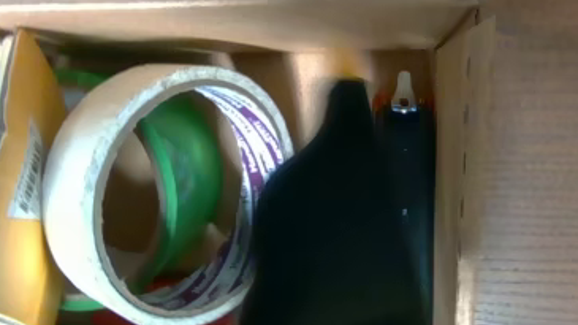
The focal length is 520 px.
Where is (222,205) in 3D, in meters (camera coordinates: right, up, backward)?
(-0.028, -0.018, -0.220)

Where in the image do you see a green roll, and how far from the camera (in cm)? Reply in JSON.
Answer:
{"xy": [179, 181], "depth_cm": 18.4}

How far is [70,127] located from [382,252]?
10.0cm

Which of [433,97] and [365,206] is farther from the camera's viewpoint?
[433,97]

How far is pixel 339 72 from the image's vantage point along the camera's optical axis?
210 mm

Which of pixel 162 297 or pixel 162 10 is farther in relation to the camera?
pixel 162 297

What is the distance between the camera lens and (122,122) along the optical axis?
5.89 inches

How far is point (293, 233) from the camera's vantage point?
16.5 cm

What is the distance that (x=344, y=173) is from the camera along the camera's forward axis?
0.556 feet

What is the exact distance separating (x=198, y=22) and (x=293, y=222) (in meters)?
0.068

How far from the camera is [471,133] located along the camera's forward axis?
11.8cm

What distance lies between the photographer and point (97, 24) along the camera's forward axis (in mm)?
143

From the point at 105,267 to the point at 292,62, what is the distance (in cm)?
11.1

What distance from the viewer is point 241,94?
7.19 inches

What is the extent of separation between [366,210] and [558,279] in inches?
4.04

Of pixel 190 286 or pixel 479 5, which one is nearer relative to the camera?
pixel 479 5

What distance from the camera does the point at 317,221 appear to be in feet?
0.539

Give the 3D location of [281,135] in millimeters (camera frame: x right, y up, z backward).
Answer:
(-3, 10, -199)
